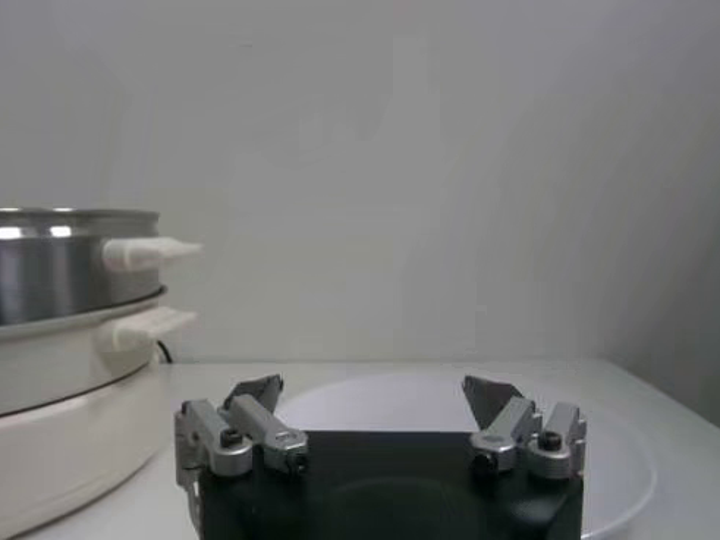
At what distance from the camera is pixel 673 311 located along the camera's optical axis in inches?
28.23

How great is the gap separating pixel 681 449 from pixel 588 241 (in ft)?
1.11

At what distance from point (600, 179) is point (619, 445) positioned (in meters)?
0.42

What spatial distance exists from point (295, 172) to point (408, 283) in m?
0.23

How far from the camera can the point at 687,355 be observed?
2.379 ft

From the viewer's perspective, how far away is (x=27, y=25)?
690 millimetres

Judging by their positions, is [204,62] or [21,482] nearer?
[21,482]

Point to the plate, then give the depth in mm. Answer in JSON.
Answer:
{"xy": [609, 424], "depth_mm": 444}

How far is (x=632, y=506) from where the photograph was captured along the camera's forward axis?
297 millimetres

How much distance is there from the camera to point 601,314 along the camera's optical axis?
0.72 m

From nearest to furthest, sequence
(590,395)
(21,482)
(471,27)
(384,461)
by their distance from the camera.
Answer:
(384,461)
(21,482)
(590,395)
(471,27)

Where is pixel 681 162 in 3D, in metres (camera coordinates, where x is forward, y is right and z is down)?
(0.688, 0.458, -0.154)

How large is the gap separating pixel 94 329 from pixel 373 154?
459 mm

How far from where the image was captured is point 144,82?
2.265ft

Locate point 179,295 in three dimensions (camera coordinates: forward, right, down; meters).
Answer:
(0.725, -0.275, 0.039)

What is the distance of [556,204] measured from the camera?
27.54 inches

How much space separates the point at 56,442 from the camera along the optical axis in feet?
1.07
